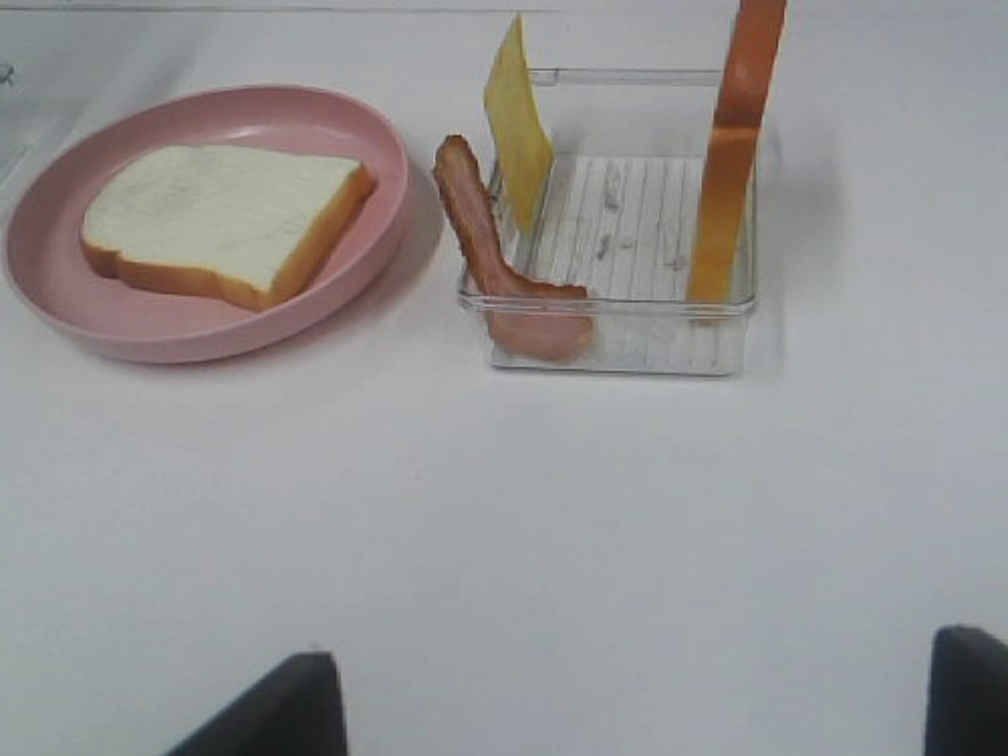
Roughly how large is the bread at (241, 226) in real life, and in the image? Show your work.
True span ≈ 13.0 cm
Opposite edges: (87, 210), (338, 237)
Span in pixels = sqrt((338 - 87)^2 + (237 - 210)^2) = 252 px
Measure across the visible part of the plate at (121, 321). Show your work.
True span ≈ 19.7 cm
Opposite edges: (9, 275), (406, 176)
Span in pixels = sqrt((406 - 9)^2 + (275 - 176)^2) = 409 px
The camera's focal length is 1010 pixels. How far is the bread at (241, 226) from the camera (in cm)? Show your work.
Distance from the camera = focal length * true span / span in pixels = 1010 * 13.0 / 252 = 52.1 cm
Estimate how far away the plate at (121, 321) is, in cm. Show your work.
Distance from the camera = focal length * true span / span in pixels = 1010 * 19.7 / 409 = 48.6 cm
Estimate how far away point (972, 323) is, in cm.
48.9
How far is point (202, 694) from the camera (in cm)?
37.8
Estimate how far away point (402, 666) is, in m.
0.38
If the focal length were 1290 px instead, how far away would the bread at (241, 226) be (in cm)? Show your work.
Distance from the camera = focal length * true span / span in pixels = 1290 * 13.0 / 252 = 66.5 cm
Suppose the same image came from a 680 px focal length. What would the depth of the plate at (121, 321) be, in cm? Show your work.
Distance from the camera = focal length * true span / span in pixels = 680 * 19.7 / 409 = 32.8 cm
